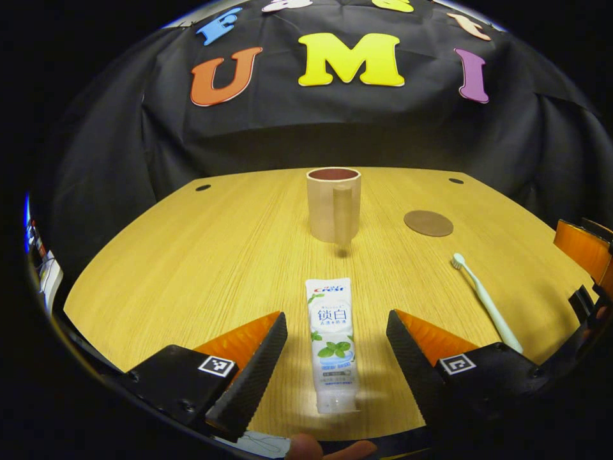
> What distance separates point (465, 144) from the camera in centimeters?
50.1 cm.
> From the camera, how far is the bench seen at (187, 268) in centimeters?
24.0 cm.
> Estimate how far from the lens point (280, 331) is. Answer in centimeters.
12.9 cm.
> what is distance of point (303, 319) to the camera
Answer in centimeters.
17.0 cm.
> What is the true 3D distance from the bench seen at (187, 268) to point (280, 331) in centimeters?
18.3 cm.
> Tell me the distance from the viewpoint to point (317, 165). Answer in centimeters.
63.2 cm.
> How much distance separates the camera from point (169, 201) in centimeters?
49.1 cm.
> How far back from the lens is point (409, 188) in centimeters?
42.8 cm.
